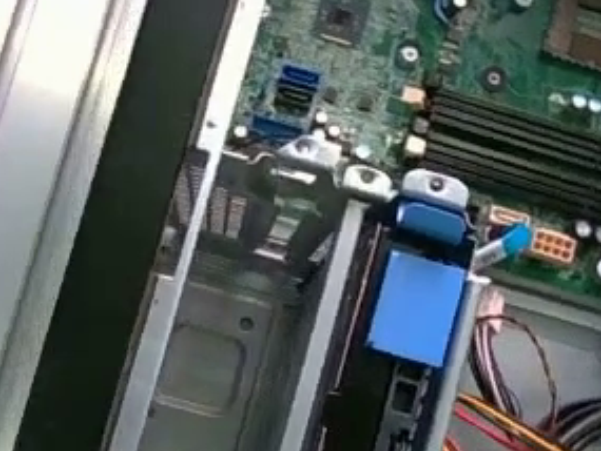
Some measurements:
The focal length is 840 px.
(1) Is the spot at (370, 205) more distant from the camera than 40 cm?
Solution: No.
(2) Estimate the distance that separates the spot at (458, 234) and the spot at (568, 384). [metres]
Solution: Looks like 0.190 m.
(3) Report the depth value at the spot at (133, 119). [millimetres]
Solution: Estimated at 198 mm.
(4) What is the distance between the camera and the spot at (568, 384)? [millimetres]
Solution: Roughly 371 mm.
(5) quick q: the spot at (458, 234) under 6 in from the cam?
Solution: No.
